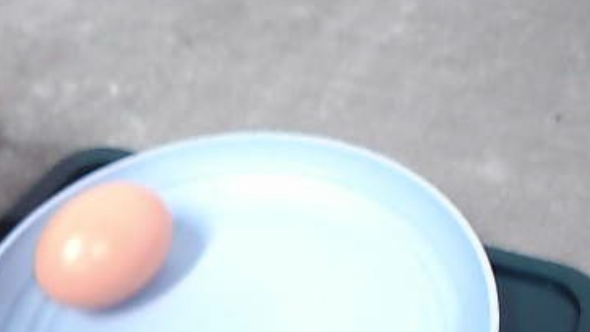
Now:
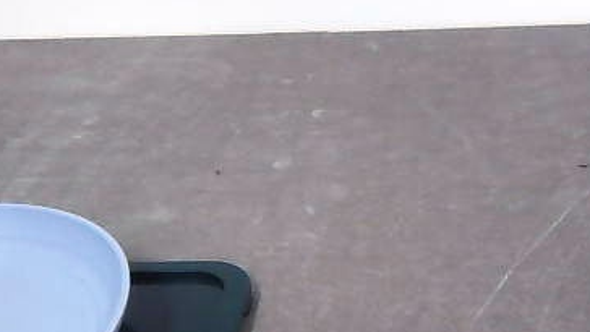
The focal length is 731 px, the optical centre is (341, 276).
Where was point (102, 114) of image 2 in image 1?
[423, 0]
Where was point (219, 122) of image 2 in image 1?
[559, 38]
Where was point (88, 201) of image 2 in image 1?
[412, 131]
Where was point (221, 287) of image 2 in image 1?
[576, 307]
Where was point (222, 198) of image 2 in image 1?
[566, 160]
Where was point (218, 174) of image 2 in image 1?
[559, 121]
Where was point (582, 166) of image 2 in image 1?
out of view
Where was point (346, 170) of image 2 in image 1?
out of view
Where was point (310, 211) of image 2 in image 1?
out of view
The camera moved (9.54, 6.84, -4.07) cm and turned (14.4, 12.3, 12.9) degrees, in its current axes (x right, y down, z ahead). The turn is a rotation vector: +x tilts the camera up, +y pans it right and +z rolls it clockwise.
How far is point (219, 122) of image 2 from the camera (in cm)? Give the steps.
Same point in image 1: (559, 38)
Lens distortion: small
Corrected for the turn = (559, 38) rotated by (-14.4, -12.3, -12.9) degrees = (356, 211)
Disparity in x = 356 - 219 = 137 px
Pixels from centre = 356 - 341 = 15 px
Depth = (focal length × move right - pixels from centre × move ahead) / disparity = (731 × 9.54 - 15 × (-4.07)) / 137 = (6973.74 - (-61.05)) / 137 = 7034.79 / 137 = 51.3 cm
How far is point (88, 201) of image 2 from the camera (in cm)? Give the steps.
Same point in image 1: (412, 131)
Lens distortion: small
Corrected for the turn = (412, 131) rotated by (-14.4, -12.3, -12.9) degrees = (242, 321)
Disparity in x = 242 - 88 = 154 px
Pixels from centre = 242 - 341 = -99 px
Depth = (focal length × move right - pixels from centre × move ahead) / disparity = (731 × 9.54 - (-99) × (-4.07)) / 154 = (6973.74 - 402.93) / 154 = 6570.81 / 154 = 42.7 cm
